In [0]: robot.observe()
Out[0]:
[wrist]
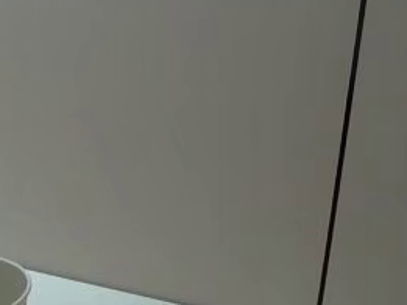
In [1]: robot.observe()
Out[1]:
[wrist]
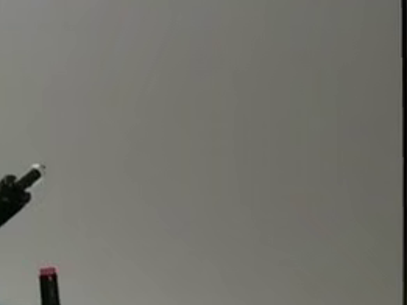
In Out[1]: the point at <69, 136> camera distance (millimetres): 618
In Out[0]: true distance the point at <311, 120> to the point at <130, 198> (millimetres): 184
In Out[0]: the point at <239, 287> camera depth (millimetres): 559
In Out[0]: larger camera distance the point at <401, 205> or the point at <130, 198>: point at <130, 198>
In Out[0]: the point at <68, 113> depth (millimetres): 565
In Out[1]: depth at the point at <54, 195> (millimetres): 644
